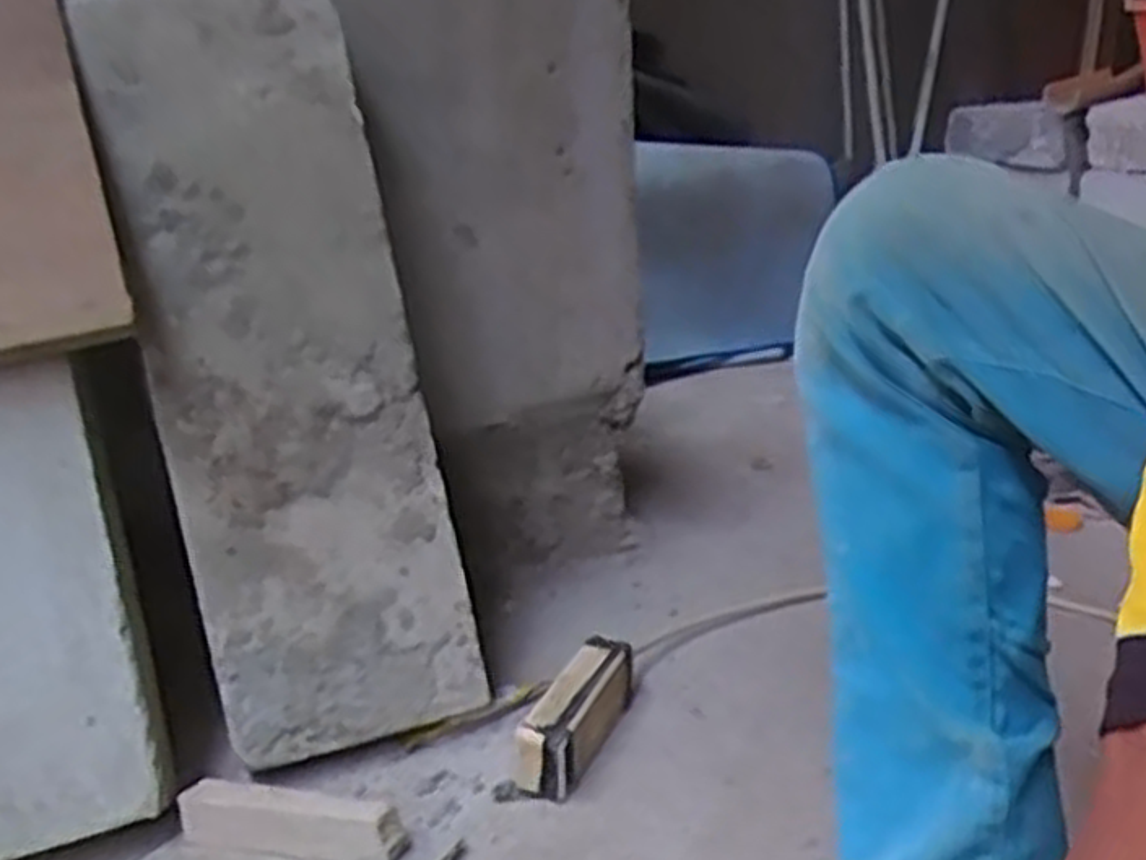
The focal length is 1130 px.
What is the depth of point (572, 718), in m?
0.87
